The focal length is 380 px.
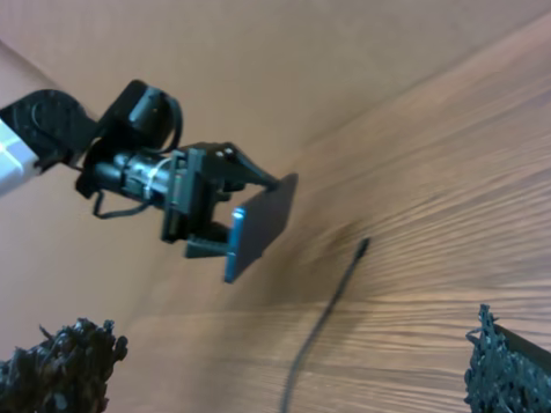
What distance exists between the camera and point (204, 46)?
69.0cm

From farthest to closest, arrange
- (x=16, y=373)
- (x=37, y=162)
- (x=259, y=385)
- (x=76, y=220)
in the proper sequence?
(x=76, y=220)
(x=259, y=385)
(x=37, y=162)
(x=16, y=373)

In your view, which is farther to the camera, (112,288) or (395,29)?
(112,288)

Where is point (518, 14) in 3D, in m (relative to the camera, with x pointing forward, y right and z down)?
(0.462, 0.313, -0.248)

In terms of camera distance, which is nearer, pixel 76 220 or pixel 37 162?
pixel 37 162

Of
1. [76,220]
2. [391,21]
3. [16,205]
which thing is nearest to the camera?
[391,21]

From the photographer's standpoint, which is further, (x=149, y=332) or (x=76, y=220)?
(x=76, y=220)

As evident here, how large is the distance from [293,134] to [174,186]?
0.450 meters

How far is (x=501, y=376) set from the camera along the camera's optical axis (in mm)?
81

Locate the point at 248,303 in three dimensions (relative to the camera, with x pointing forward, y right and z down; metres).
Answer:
(0.582, -0.041, 0.150)

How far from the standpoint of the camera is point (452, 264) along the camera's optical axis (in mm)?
342

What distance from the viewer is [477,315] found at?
0.294 meters

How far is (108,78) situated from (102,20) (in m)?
0.150

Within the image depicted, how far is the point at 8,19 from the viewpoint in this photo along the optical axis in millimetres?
821

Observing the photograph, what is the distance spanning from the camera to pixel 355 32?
56.2 centimetres

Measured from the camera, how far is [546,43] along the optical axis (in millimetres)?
417

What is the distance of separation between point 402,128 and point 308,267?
0.804 ft

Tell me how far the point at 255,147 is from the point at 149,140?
44.7 centimetres

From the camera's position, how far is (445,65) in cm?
54.9

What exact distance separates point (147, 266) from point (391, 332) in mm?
809

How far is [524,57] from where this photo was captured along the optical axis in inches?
16.94

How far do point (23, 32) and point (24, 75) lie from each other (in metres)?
0.102

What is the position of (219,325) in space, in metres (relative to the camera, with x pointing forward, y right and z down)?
(0.607, -0.089, 0.191)
